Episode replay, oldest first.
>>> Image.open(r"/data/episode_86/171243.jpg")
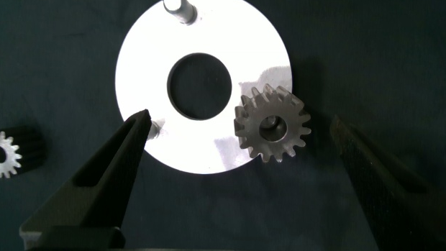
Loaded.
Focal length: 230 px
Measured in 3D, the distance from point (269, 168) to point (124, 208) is 12.1 centimetres.
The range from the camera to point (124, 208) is 9.0 centimetres.
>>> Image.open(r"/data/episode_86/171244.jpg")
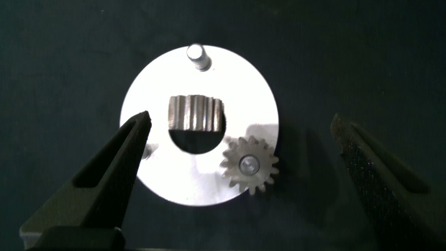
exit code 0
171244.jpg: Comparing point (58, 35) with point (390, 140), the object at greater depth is point (58, 35).
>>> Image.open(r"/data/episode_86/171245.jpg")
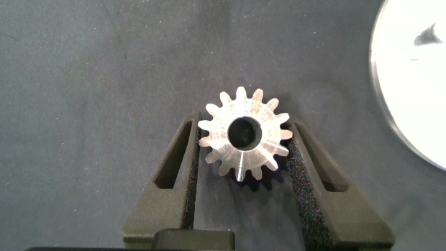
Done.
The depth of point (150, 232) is 6.3 centimetres.
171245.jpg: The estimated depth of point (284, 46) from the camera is 13.1 centimetres.
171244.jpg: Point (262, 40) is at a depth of 20.3 centimetres.
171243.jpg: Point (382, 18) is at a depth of 15.7 centimetres.
